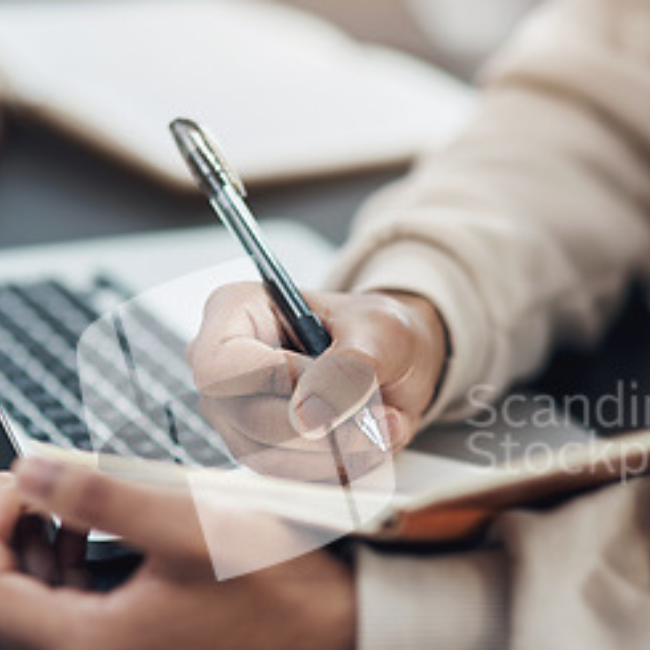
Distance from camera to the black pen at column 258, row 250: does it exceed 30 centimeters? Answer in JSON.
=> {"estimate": true}
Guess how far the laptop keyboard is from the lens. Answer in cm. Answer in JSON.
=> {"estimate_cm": 60.5}
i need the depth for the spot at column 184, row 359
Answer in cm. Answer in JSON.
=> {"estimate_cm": 57.2}
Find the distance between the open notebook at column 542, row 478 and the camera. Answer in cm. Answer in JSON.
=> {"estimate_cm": 50.3}
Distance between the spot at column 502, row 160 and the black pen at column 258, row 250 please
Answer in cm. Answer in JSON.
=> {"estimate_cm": 25.2}
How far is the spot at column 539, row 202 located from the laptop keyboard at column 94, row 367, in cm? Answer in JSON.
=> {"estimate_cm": 23.8}
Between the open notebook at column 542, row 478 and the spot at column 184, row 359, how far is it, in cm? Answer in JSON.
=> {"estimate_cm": 12.7}
